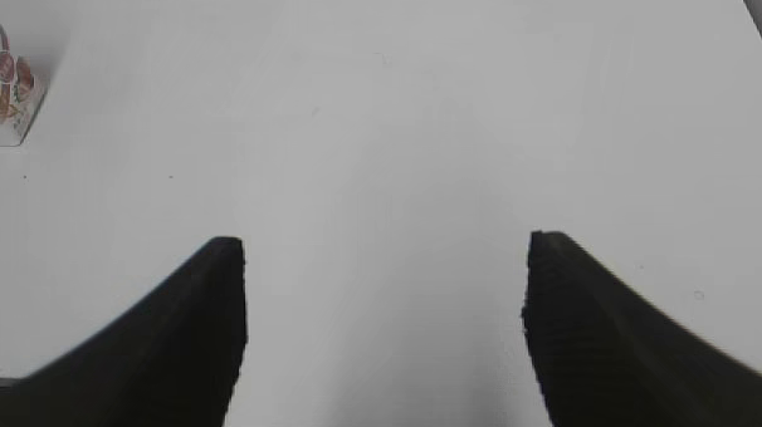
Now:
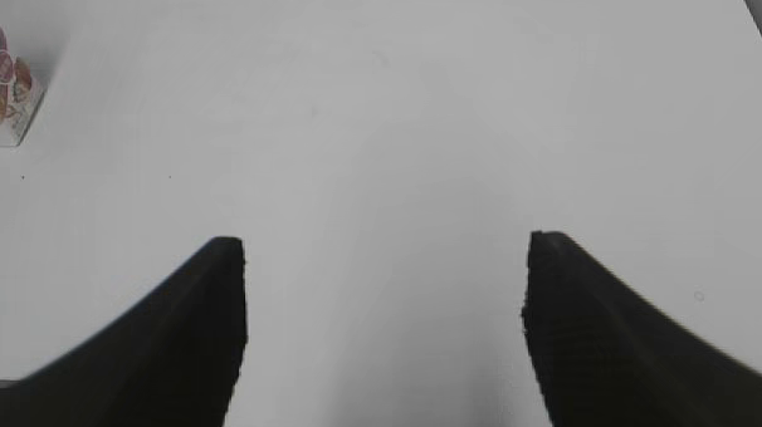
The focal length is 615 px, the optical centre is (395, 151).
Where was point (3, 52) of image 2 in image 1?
[4, 51]
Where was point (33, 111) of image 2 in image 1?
[34, 111]
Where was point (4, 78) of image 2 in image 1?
[6, 78]
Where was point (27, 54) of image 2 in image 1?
[28, 54]
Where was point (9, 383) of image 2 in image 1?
[10, 381]
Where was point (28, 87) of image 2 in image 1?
[29, 86]
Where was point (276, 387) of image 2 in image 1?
[275, 386]
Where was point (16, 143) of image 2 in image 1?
[17, 143]
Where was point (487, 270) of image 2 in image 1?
[486, 270]
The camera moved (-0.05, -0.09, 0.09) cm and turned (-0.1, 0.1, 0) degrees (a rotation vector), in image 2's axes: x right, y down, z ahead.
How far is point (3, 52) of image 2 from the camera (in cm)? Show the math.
Same point in image 1: (4, 51)
Lens distortion: small
Without the rotation = (4, 51) rotated by (0.1, -0.1, 0) degrees = (2, 50)
Disparity in y = 50 − 52 = -2 px, too small to triangulate
Depth by eye ≈ 38.9 cm
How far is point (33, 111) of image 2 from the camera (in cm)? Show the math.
Same point in image 1: (34, 111)
Lens distortion: small
Without the rotation = (34, 111) rotated by (0.1, -0.1, 0) degrees = (33, 110)
Disparity in y = 110 − 111 = -1 px, too small to triangulate
Depth by eye ≈ 43.2 cm
